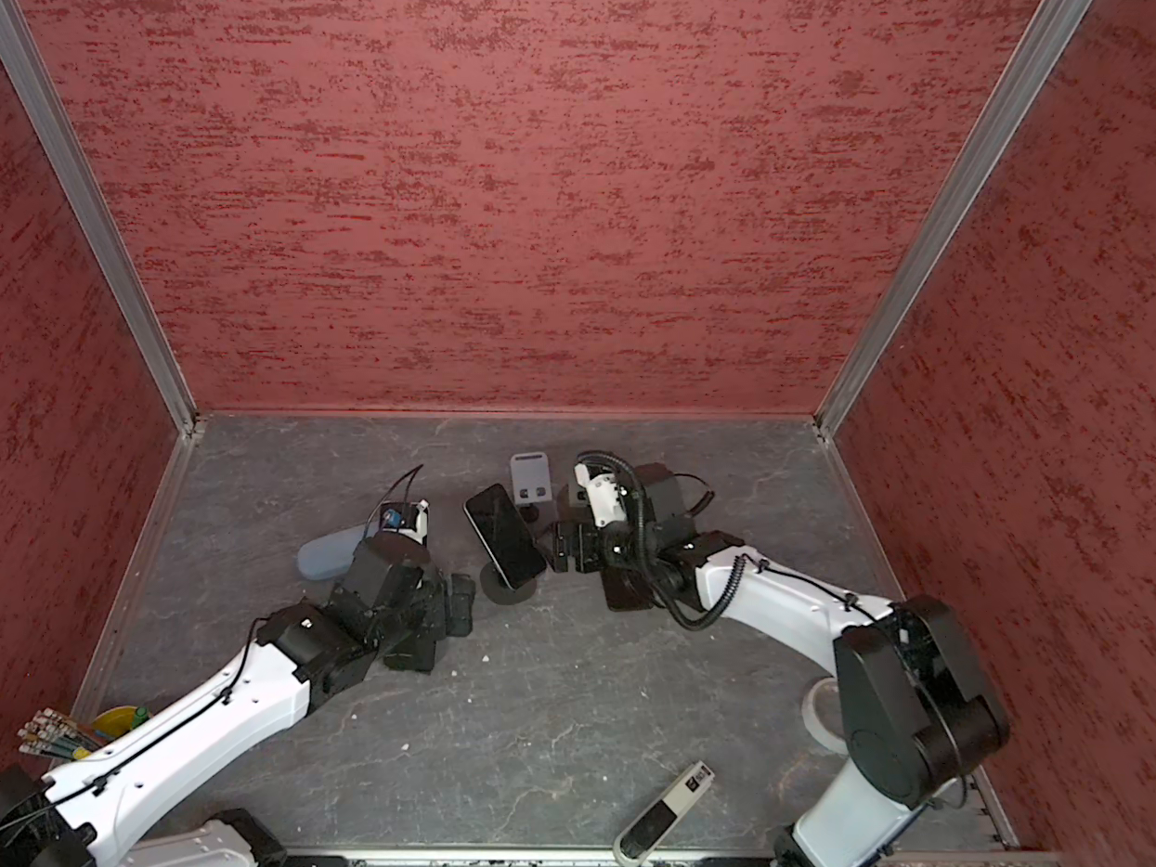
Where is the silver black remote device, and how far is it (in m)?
(637, 846), 0.741 m
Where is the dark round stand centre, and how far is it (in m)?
(497, 588), 0.980 m
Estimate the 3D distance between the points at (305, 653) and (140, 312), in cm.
76.2
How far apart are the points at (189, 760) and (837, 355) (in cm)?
115.3
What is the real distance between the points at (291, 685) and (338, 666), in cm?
4.6
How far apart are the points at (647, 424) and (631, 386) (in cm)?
7.7
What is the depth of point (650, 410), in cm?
126.7
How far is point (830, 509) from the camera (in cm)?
111.6
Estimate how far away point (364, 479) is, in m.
1.152
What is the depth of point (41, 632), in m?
0.862
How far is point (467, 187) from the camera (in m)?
0.918
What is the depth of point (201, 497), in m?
1.123
